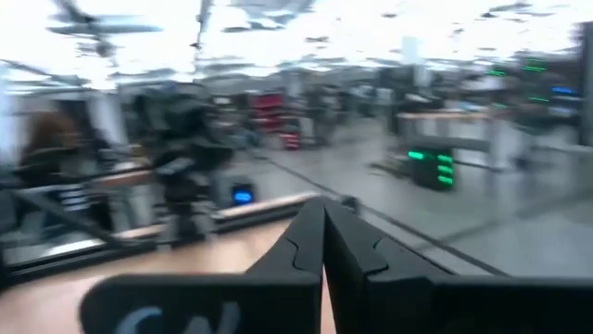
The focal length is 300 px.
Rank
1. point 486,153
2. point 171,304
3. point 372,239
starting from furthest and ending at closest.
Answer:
1. point 486,153
2. point 372,239
3. point 171,304

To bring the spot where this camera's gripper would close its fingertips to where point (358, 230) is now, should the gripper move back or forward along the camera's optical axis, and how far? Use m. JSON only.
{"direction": "back", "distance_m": 0.031}

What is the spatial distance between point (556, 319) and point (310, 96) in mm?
4870

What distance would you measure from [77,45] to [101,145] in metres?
1.822

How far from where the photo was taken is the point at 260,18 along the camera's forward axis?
4.386 metres

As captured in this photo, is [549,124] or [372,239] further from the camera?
[549,124]

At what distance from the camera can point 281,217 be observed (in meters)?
0.882

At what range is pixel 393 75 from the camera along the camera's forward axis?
414.9 cm

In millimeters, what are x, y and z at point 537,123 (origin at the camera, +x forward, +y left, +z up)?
(3267, -2666, 475)

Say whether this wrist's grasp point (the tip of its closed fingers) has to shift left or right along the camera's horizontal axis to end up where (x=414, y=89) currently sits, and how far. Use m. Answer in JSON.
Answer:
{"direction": "right", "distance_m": 1.607}

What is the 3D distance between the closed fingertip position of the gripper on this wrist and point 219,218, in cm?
78.7

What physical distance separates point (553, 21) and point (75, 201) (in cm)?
494.7

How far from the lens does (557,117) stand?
10.570 ft

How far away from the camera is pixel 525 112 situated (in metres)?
3.278

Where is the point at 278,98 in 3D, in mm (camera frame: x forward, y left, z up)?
(4722, 264, 1072)

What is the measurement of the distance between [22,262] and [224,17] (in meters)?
4.272

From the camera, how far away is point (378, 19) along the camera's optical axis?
4390mm

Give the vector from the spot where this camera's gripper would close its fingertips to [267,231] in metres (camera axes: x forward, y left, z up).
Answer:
(0.678, 0.084, -0.150)

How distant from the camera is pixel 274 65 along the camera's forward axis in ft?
15.025

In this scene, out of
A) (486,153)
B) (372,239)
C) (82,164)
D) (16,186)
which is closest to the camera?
(372,239)

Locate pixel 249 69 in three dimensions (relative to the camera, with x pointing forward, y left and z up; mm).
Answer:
(4538, 689, 1481)

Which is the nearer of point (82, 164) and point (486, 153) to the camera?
point (82, 164)

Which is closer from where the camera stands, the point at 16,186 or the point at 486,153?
the point at 16,186

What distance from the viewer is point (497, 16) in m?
3.556

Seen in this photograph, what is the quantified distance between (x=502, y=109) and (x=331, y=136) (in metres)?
2.335

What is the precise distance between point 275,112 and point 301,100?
1.487 feet

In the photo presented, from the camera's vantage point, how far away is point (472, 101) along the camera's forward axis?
362.4cm
